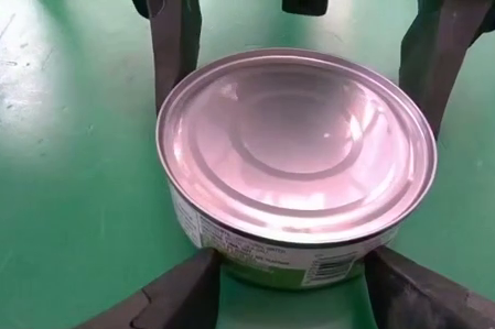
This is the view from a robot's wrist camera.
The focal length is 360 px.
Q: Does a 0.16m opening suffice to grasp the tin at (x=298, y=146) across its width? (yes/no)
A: yes
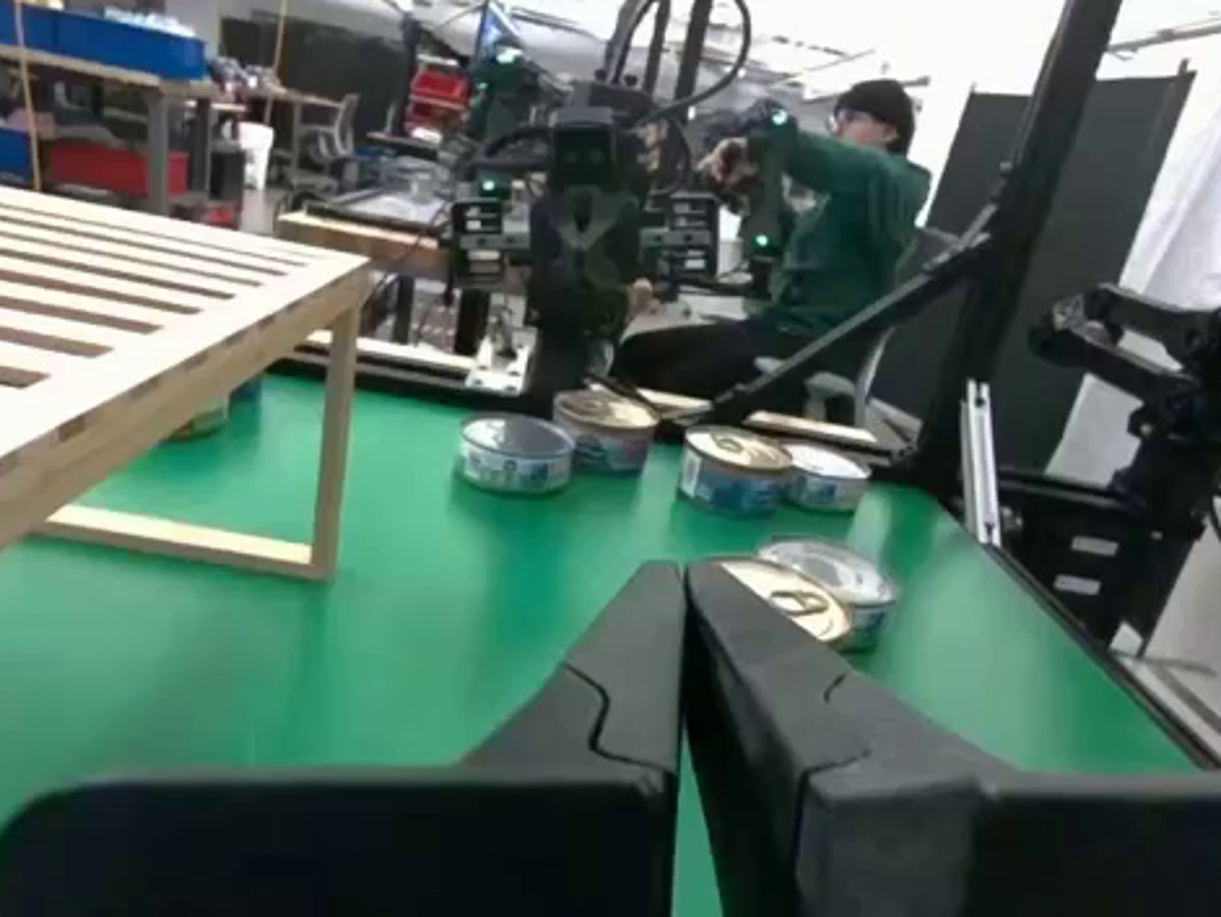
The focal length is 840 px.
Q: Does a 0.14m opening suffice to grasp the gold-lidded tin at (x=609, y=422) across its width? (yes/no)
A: yes
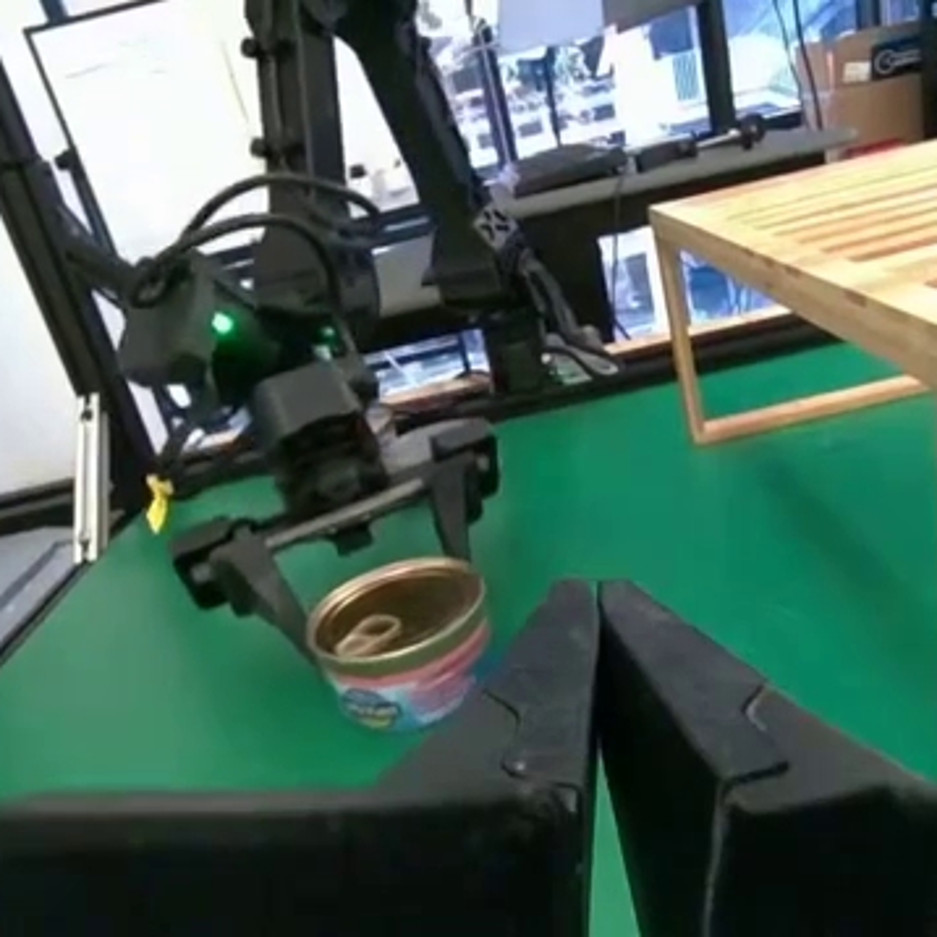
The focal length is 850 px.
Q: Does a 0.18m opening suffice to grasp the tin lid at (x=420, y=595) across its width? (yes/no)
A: yes
